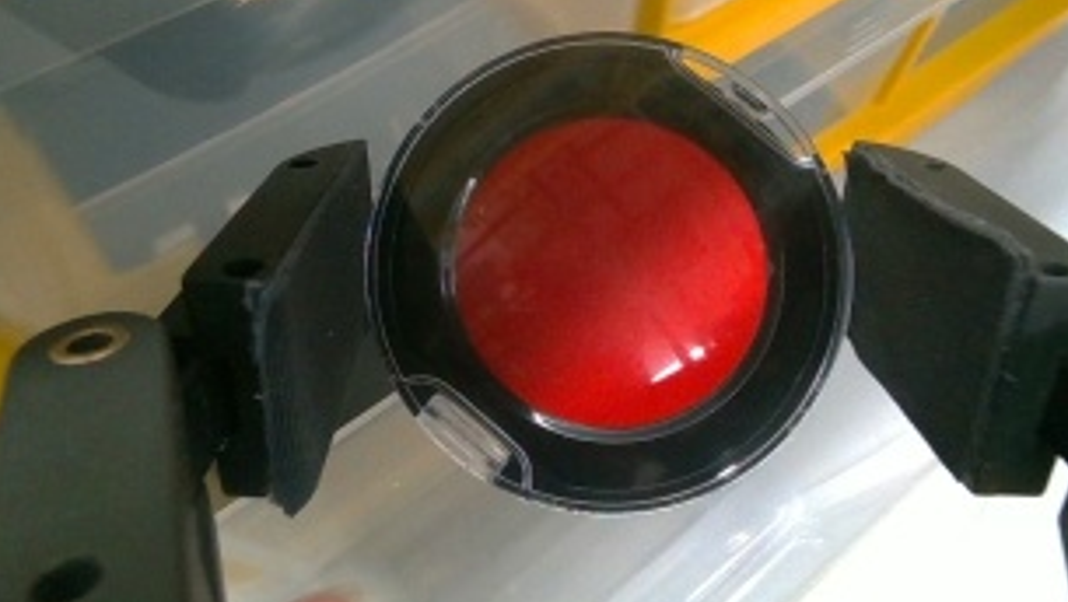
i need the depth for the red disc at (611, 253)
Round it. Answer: It's roughly 9 cm from the lens.
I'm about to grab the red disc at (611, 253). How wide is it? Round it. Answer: It's about 4 cm across.
